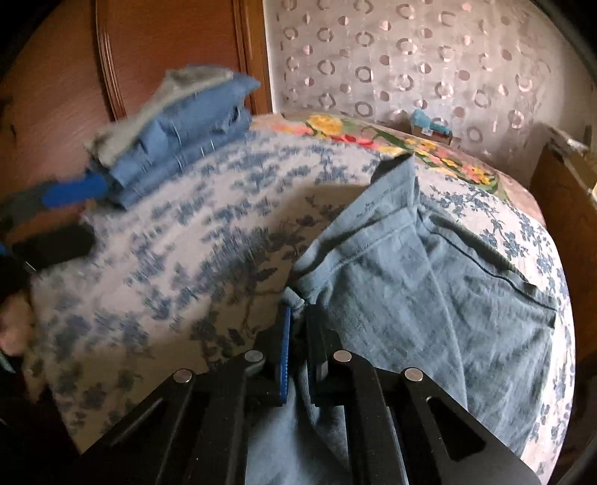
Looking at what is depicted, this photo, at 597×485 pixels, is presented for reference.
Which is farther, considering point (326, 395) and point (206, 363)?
point (206, 363)

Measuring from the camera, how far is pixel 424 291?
0.119 meters

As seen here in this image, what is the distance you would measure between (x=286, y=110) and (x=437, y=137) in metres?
1.372

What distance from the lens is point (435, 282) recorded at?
12.3cm

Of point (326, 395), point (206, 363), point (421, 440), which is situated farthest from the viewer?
point (206, 363)

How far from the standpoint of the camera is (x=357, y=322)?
0.113 meters

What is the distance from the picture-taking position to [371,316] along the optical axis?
0.114 m

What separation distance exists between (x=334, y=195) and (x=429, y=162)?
0.860m

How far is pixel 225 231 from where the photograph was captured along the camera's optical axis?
0.175 metres

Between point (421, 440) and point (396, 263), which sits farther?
point (396, 263)

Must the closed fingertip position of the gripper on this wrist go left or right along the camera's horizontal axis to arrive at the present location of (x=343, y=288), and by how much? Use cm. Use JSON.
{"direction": "right", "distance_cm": 2.5}

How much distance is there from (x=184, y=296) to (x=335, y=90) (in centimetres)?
205.1

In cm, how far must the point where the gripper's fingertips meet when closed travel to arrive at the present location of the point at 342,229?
6.6

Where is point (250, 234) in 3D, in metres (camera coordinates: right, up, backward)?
(-0.033, 0.018, -0.172)

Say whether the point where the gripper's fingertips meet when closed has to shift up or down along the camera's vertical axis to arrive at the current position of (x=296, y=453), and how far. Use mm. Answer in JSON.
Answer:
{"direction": "down", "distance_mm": 46}

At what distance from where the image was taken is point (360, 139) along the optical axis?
2.910 feet

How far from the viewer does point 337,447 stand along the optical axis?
74mm

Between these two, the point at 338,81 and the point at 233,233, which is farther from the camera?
the point at 338,81

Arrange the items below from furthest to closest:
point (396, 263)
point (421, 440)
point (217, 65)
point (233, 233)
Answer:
point (217, 65) > point (233, 233) > point (396, 263) > point (421, 440)

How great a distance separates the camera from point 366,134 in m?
0.937

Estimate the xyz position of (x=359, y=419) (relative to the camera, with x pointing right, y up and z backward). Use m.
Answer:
(0.017, -0.042, -0.048)

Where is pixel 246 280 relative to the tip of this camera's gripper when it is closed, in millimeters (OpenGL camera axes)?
(-32, 22, -15)

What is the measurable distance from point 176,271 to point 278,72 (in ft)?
7.380

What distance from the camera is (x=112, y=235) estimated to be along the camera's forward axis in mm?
185

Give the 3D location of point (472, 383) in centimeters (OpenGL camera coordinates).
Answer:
(9.0, -6.4, -8.0)

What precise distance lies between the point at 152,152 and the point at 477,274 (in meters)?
0.323

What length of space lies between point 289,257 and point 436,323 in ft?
0.330
